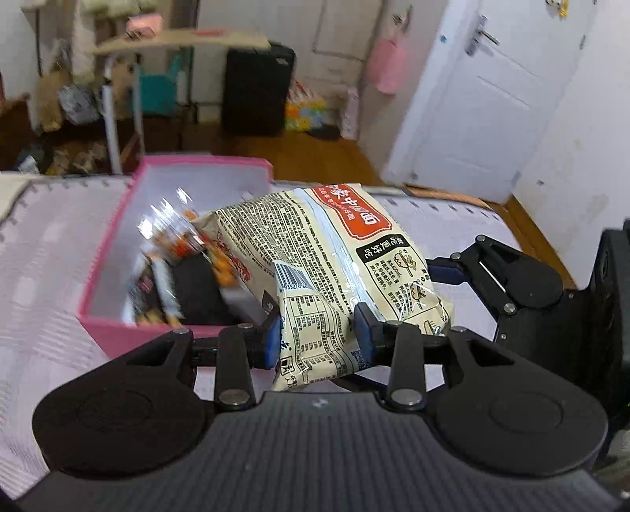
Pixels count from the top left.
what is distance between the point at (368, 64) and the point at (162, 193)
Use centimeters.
The distance is about 156 centimeters.

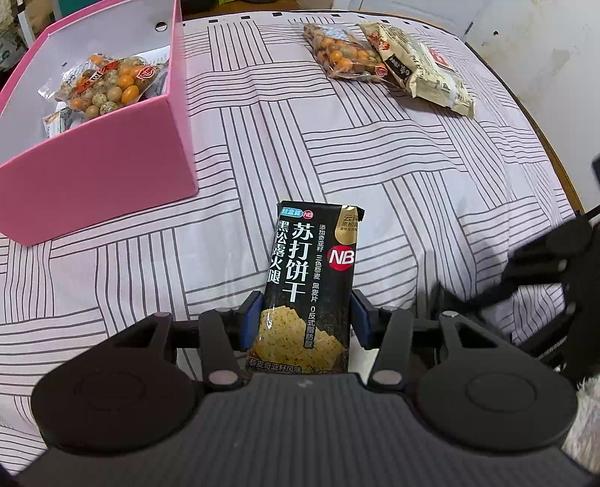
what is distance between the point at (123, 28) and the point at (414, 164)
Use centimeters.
The distance is about 42 centimeters.

